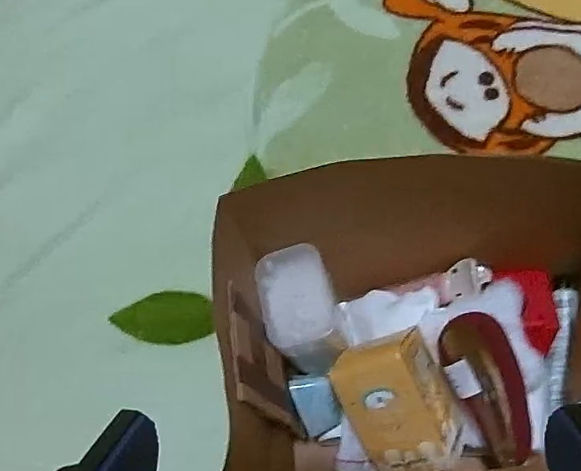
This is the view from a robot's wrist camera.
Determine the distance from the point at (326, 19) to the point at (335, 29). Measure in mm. 15 mm or so.
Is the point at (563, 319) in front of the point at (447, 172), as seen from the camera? nope
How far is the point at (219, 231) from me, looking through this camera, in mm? 237 mm or so.
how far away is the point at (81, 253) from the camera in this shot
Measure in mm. The camera is 408 mm from the point at (81, 253).
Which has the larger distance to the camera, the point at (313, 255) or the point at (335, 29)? It's the point at (335, 29).
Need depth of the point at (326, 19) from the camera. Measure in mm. Approximately 432 mm.
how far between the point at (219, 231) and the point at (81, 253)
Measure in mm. That's roughly 228 mm.
